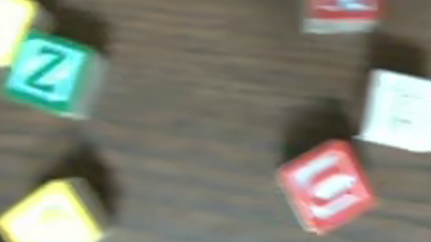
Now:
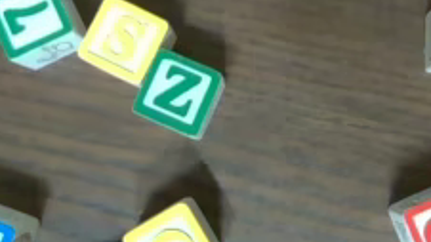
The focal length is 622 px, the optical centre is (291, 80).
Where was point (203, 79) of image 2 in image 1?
[72, 56]
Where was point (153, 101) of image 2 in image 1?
[23, 83]
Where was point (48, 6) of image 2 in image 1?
out of view
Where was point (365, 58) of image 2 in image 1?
[245, 23]
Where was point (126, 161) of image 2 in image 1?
[10, 147]
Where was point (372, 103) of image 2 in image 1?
[256, 68]
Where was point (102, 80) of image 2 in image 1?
out of view
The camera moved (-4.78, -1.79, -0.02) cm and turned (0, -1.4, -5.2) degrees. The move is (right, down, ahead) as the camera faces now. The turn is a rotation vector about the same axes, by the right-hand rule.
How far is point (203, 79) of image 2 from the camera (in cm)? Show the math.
Same point in image 1: (72, 56)
Lens distortion: small
With the camera's turn undone = (72, 56) rotated by (0, 1.4, 5.2) degrees = (92, 37)
Shift in x = 92 − 203 = -111 px
Pixels from centre = 92 − 291 = -199 px
Depth = (focal length × move right − pixels from centre × move ahead) ÷ shift = (622 × (-4.78) − (-199) × (-0.02)) ÷ (-111) = (-2973.16 − 3.98) ÷ (-111) = -2977.14 ÷ (-111) = 26.8 cm
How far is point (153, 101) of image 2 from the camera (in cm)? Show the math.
Same point in image 1: (23, 83)
Lens distortion: small
With the camera's turn undone = (23, 83) rotated by (0, 1.4, 5.2) degrees = (42, 60)
Shift in x = 42 − 153 = -111 px
Pixels from centre = 42 − 291 = -249 px
Depth = (focal length × move right − pixels from centre × move ahead) ÷ shift = (622 × (-4.78) − (-249) × (-0.02)) ÷ (-111) = (-2973.16 − 4.98) ÷ (-111) = -2978.14 ÷ (-111) = 26.8 cm
